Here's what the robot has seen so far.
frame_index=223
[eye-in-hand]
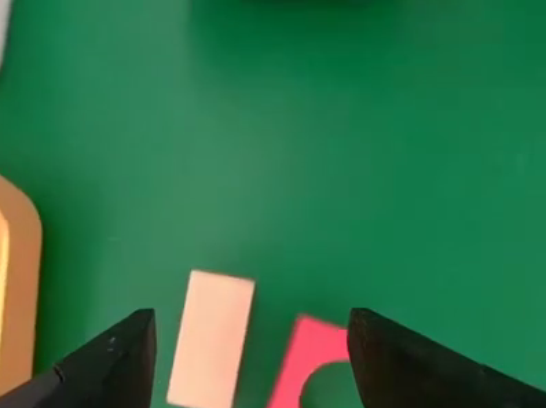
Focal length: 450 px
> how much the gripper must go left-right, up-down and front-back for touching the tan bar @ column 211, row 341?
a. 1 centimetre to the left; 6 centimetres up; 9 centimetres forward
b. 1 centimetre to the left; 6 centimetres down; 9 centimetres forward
b
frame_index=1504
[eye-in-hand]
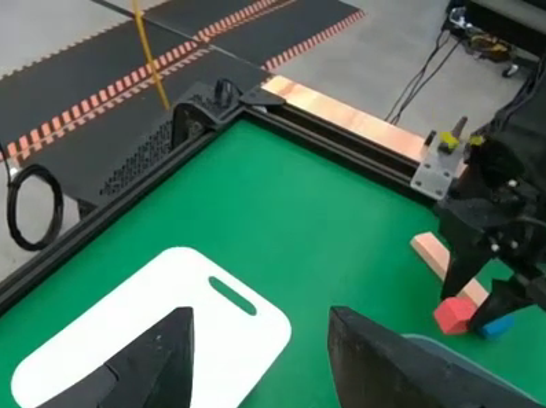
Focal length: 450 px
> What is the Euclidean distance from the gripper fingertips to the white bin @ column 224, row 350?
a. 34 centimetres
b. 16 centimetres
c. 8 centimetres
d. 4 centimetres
a
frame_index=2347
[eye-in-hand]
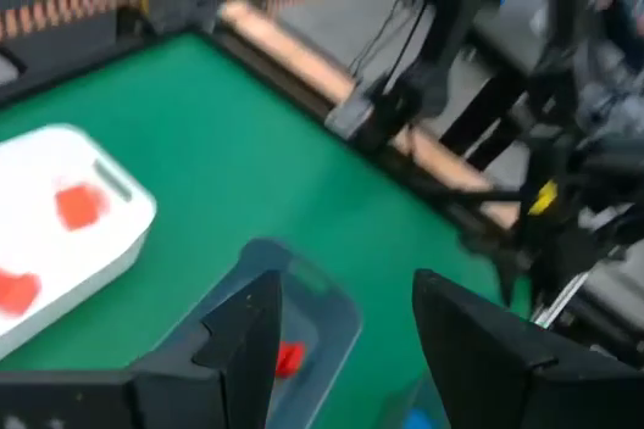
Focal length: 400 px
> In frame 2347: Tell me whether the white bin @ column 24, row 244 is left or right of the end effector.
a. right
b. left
b
